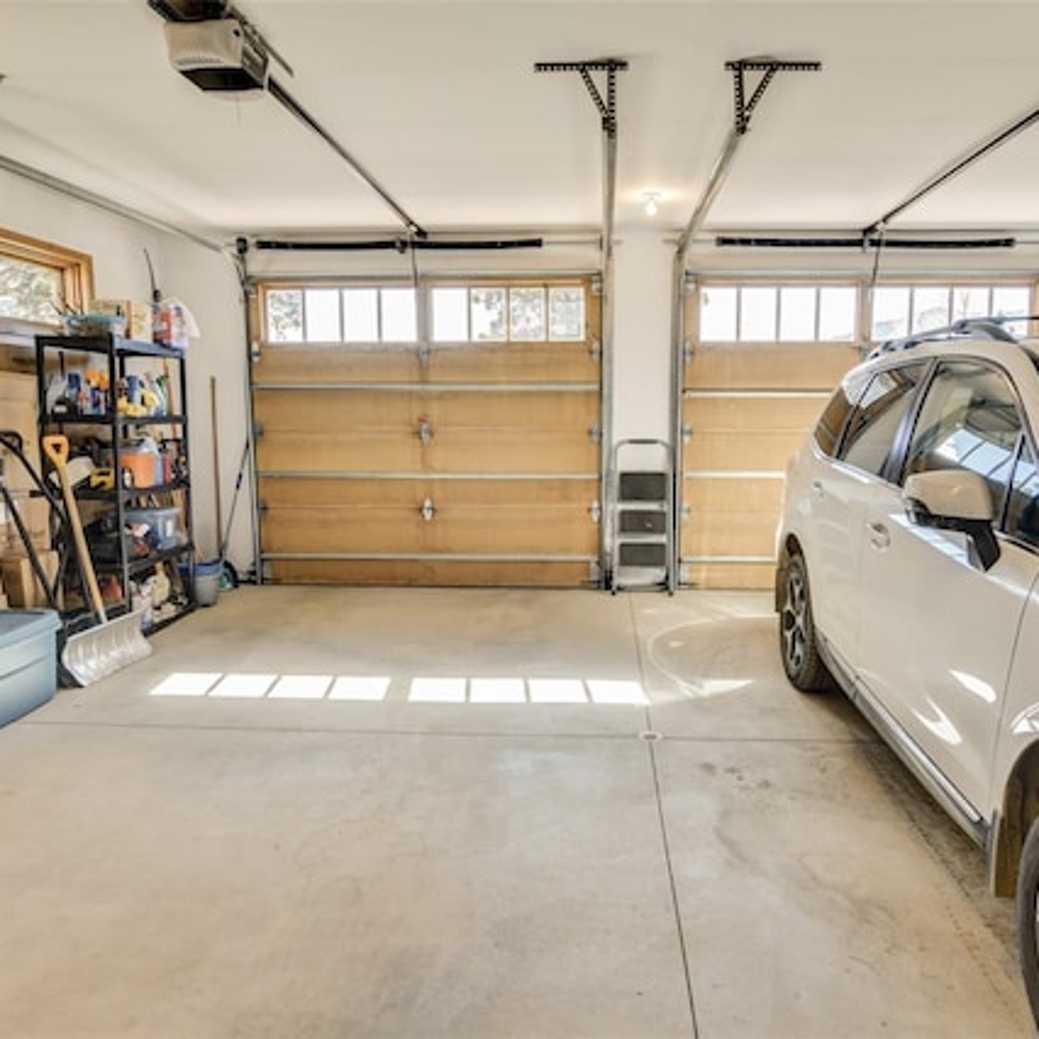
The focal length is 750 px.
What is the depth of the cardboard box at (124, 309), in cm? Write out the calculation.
Opposite edges: (86, 310), (152, 321)
Actual span ~ 39.1 cm
Span in pixels = sqrt((152 - 86)**2 + (321 - 310)**2) = 67 px
Depth = focal length * actual span / span in pixels = 750 * 39.1 / 67 = 437.7 cm
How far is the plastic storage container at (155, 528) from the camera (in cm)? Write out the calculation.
Opposite edges: (126, 521), (179, 521)
Actual span ~ 35.4 cm
Span in pixels = 179 - 126 = 53 px
Depth = focal length * actual span / span in pixels = 750 * 35.4 / 53 = 500.9 cm
